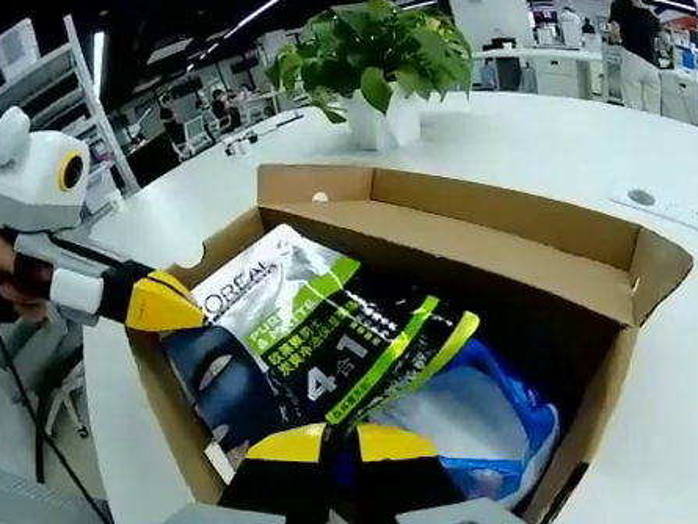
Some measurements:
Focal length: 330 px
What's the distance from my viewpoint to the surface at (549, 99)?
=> I'd estimate 0.688 m.
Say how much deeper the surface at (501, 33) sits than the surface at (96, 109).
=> About 2.361 m further away.
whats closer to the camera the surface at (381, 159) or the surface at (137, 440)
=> Looks like the surface at (137, 440).
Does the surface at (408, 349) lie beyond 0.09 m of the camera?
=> yes
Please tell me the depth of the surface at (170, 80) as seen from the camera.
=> It's about 4.908 m away.
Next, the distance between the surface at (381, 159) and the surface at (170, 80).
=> I'd say 6.426 m.
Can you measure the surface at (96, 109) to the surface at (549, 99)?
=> Estimated: 2.171 m.
